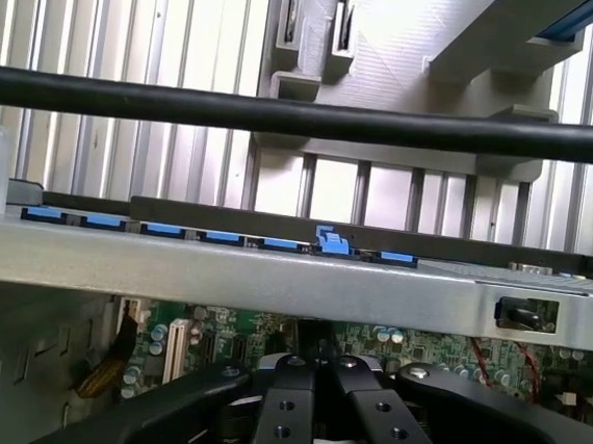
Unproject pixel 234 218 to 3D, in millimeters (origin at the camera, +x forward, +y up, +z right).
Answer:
(273, 2, -42)

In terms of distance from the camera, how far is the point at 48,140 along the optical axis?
277 mm

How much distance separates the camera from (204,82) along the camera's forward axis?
0.28 m

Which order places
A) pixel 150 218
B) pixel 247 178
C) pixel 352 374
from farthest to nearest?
1. pixel 247 178
2. pixel 150 218
3. pixel 352 374

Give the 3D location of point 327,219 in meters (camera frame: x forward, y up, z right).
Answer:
(0.292, 0.001, 0.022)

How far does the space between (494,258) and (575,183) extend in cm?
9.4

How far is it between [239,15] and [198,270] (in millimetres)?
233

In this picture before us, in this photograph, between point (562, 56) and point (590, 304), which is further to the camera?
point (562, 56)

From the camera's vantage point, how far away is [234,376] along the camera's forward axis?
10.5cm

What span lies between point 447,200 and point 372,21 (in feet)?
0.45

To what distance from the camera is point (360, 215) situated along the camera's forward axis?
0.29m

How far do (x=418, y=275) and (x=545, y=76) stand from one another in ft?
0.85

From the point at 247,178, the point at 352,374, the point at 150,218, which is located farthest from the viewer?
the point at 247,178

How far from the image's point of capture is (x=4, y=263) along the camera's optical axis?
112 mm

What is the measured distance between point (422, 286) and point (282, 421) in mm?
60

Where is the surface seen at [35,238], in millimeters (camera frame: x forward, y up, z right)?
(113, -5, -74)

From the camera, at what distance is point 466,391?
100 millimetres

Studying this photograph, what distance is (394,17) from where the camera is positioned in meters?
0.29

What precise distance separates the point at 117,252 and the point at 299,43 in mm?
203

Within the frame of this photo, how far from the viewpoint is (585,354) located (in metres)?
0.28

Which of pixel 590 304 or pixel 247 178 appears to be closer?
pixel 590 304

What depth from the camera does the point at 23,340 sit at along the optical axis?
15.8cm

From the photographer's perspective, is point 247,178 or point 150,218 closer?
point 150,218
